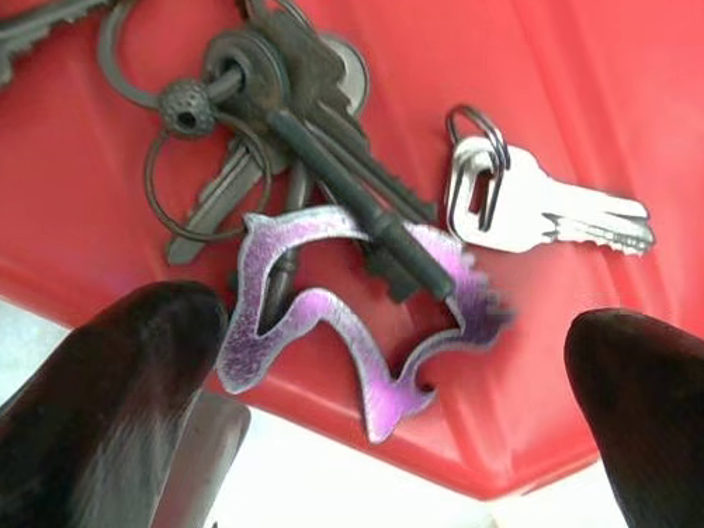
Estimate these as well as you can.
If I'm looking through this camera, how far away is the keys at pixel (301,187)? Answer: Approx. 10 cm.
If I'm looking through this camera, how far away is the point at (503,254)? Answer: Approx. 12 cm.
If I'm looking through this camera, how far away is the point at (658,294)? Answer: Approx. 14 cm.
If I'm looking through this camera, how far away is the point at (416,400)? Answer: Approx. 11 cm.
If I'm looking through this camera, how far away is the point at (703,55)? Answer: Approx. 14 cm.
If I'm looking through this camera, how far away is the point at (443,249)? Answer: Approx. 10 cm.
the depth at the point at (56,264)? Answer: Approx. 10 cm.
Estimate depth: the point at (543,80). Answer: Approx. 13 cm.
